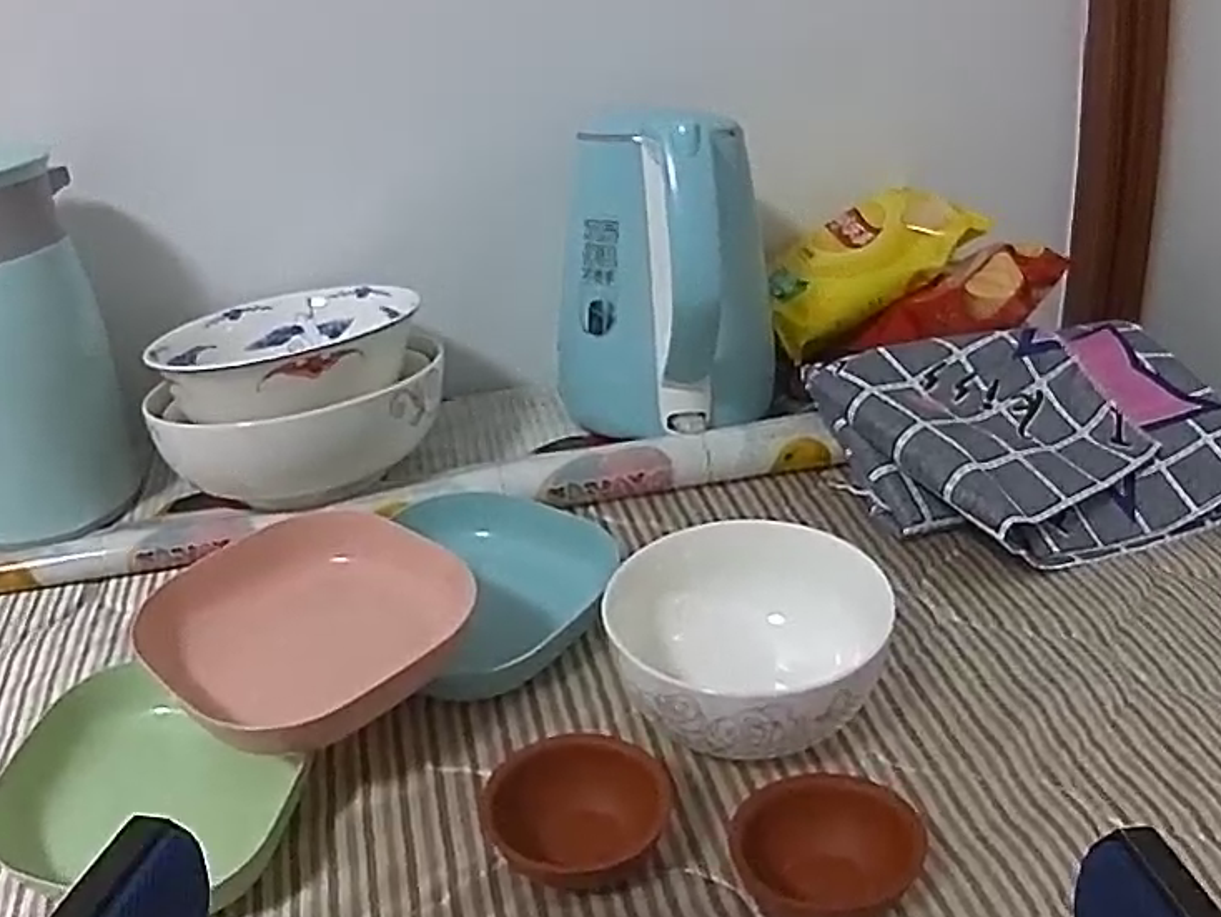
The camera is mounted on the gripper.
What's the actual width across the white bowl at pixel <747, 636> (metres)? 0.118
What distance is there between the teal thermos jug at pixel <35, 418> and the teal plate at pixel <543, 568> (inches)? 13.1
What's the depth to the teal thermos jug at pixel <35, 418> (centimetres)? 54.7
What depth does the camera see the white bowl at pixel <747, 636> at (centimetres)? 46.8
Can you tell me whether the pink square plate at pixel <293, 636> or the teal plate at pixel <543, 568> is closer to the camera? pink square plate
